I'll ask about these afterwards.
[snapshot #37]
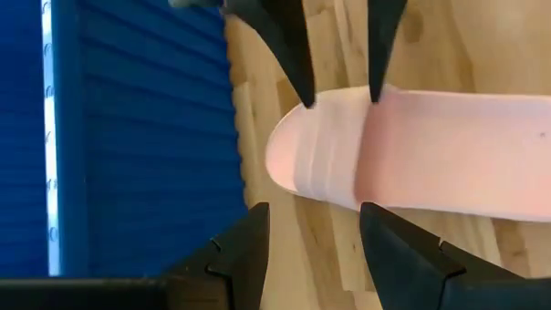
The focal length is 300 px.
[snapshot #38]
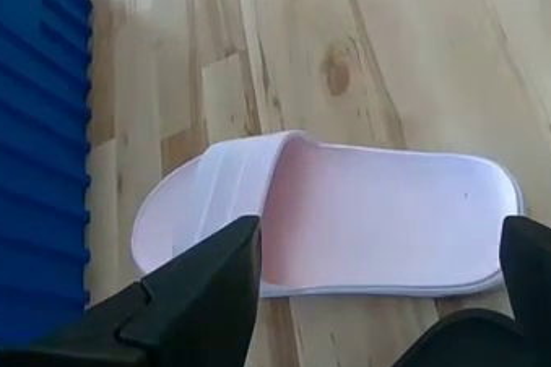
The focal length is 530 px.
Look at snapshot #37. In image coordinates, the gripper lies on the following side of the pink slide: left.
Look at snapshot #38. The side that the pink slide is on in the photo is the right.
